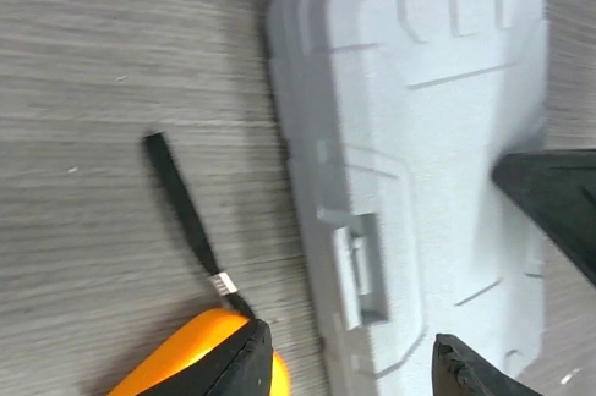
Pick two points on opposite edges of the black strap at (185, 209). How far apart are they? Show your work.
Real span ≈ 6.9 cm
Edge pixels: (149, 136), (237, 311)
Span in the image = sqrt((237 - 149)^2 + (311 - 136)^2) = 196 px
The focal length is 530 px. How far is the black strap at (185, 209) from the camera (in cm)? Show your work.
Distance from the camera = focal length * real span / span in the image = 530 * 6.9 / 196 = 18.7 cm
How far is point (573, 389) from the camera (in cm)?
43.9
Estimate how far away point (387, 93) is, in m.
0.177
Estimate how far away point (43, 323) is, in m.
0.170
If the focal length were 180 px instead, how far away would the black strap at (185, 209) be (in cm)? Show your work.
Distance from the camera = focal length * real span / span in the image = 180 * 6.9 / 196 = 6.3 cm
